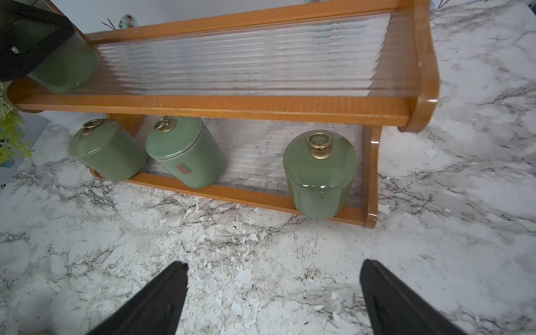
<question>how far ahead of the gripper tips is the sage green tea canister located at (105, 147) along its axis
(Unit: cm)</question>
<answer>19.5 cm in the pointing direction.</answer>
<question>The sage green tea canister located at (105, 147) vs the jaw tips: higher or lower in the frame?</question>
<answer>In the frame, the sage green tea canister located at (105, 147) appears higher than the jaw tips.</answer>
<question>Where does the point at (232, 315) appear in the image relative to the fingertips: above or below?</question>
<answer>In the image, the point at (232, 315) is below the fingertips.</answer>
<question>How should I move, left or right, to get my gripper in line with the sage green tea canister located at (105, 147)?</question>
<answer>Left!</answer>
